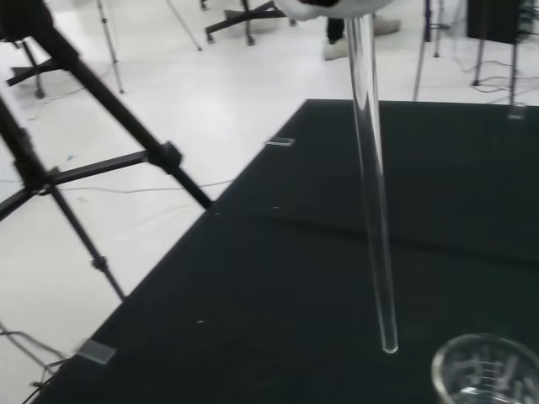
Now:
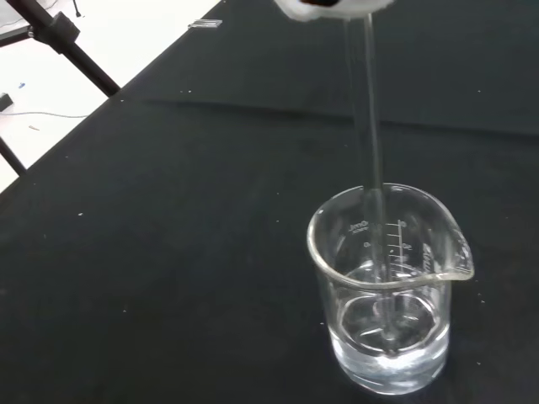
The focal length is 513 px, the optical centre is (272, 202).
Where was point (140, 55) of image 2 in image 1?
[181, 133]
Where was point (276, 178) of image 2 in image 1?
[363, 296]
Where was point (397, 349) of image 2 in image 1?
out of view
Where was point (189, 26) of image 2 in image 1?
[266, 143]
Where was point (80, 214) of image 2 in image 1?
[199, 321]
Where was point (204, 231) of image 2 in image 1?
[308, 343]
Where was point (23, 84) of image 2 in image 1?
[71, 157]
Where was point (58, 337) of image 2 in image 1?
out of view
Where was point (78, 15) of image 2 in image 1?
[123, 93]
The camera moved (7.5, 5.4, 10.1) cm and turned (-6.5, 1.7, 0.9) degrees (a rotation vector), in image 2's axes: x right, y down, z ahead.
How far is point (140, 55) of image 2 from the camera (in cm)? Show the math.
Match in image 1: (181, 133)
Lens distortion: small
Corrected for the turn = (181, 133) rotated by (6.5, -1.7, -0.9) degrees = (161, 74)
Shift in x = 161 − 140 = 21 px
Pixels from centre = 161 − 272 = -111 px
Depth = (focal length × move right − pixels from centre × move ahead) / shift = (513 × 7.5 − (-111) × 10.1) / 21 = (3847.5 − (-1121.1)) / 21 = 4968.6 / 21 = 236.6 cm
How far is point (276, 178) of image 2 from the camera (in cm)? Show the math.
Match in image 1: (363, 296)
Lens distortion: small
Corrected for the turn = (363, 296) rotated by (6.5, -1.7, -0.9) degrees = (347, 235)
Shift in x = 347 − 276 = 71 px
Pixels from centre = 347 − 272 = 75 px
Depth = (focal length × move right − pixels from centre × move ahead) / shift = (513 × 7.5 − 75 × 10.1) / 71 = (3847.5 − 757.5) / 71 = 3090 / 71 = 43.5 cm
